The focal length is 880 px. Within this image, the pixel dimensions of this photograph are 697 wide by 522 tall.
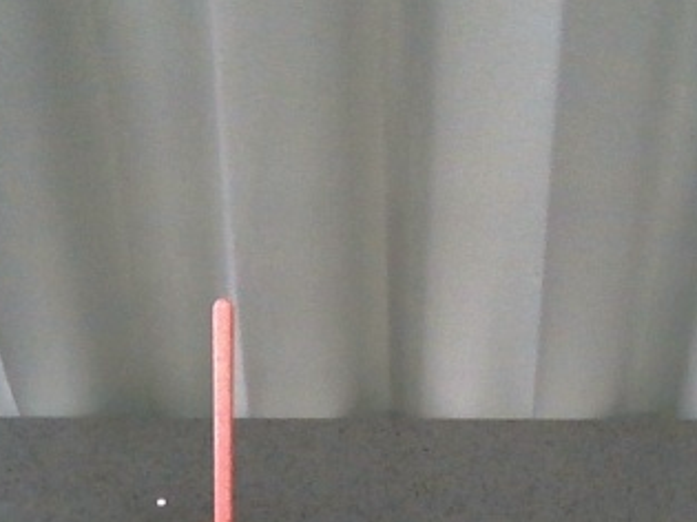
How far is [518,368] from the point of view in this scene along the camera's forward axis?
0.614 m

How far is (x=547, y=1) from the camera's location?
1.678 ft

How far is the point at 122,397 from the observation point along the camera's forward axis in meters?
0.668

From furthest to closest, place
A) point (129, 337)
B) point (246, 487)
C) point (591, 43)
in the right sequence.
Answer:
point (129, 337), point (246, 487), point (591, 43)

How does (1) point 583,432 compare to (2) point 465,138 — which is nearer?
(2) point 465,138

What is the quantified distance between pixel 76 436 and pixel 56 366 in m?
0.054

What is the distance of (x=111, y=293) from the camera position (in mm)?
633

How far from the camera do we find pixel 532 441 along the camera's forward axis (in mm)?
605

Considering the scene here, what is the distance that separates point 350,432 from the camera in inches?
24.42

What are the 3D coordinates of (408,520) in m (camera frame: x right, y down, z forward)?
(0.037, 0.160, 0.530)

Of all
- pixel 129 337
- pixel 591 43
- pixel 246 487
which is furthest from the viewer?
pixel 129 337

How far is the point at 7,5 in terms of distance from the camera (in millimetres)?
529

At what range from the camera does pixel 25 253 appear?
591 millimetres

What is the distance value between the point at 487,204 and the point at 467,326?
0.090m

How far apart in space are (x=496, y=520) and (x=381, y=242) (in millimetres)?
202

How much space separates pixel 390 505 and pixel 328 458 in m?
0.064

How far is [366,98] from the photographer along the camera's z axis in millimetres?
558

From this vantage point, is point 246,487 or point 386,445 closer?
point 246,487

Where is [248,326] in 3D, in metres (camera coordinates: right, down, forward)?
(-0.068, 0.046, 0.606)

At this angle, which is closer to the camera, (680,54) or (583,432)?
(680,54)

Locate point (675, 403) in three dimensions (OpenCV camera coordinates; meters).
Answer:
(0.245, 0.107, 0.647)

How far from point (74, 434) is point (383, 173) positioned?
11.31 inches

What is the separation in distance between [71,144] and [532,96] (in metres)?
0.291
